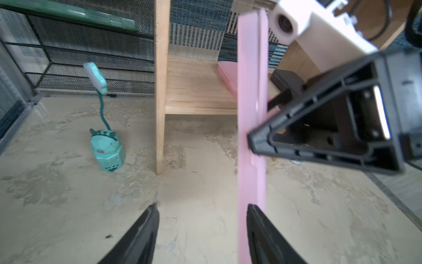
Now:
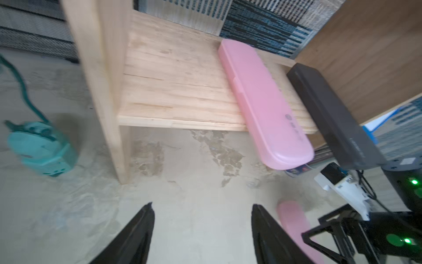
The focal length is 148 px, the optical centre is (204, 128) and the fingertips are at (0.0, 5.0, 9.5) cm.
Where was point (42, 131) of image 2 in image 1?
[110, 134]
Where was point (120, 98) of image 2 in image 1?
[165, 99]
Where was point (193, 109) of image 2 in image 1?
[206, 102]
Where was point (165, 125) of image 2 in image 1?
[191, 111]
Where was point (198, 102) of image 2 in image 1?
[209, 98]
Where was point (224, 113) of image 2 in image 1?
[226, 103]
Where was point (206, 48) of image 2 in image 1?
[209, 68]
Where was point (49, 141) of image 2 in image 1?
[114, 140]
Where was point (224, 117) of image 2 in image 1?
[226, 105]
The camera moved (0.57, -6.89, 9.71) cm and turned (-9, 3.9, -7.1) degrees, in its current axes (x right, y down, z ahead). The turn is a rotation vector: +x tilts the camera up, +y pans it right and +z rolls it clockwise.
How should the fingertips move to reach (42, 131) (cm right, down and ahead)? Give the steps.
In image 1: (110, 134)
Lens distortion: small
Without the rotation = (110, 134) rotated by (9, -3.9, 7.1) degrees = (95, 97)
Disparity in x = 95 − 42 = 53 px
Pixels from centre = 95 − 204 = -109 px
Depth = (focal length × move right − pixels from centre × move ahead) ÷ disparity = (148 × 0.57 − (-109) × 9.71) ÷ 53 = (84.36 − (-1058.39)) ÷ 53 = 1142.75 ÷ 53 = 21.6 cm
Right of the camera ≈ -23.8 cm
Down from the camera ≈ 0.4 cm
Offset = (right, down, depth) − fingertips = (-23.8, 0.4, 21.6) − (0.0, 5.0, 9.5) = (-23.8, -4.6, 12.1) cm
Is that point where the fingertips would close? no
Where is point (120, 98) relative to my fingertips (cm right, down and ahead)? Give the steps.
In image 1: (165, 99)
Lens distortion: small
Without the rotation = (165, 99) rotated by (9, -3.9, 7.1) degrees = (158, 67)
Disparity in x = 158 − 120 = 38 px
Pixels from centre = 158 − 204 = -46 px
Depth = (focal length × move right − pixels from centre × move ahead) ÷ disparity = (148 × 0.57 − (-46) × 9.71) ÷ 38 = (84.36 − (-446.66)) ÷ 38 = 531.02 ÷ 38 = 14.0 cm
Right of the camera ≈ -7.9 cm
Down from the camera ≈ -2.6 cm
Offset = (right, down, depth) − fingertips = (-7.9, -2.6, 14.0) − (0.0, 5.0, 9.5) = (-7.9, -7.6, 4.5) cm
Is that point where the fingertips would close? no
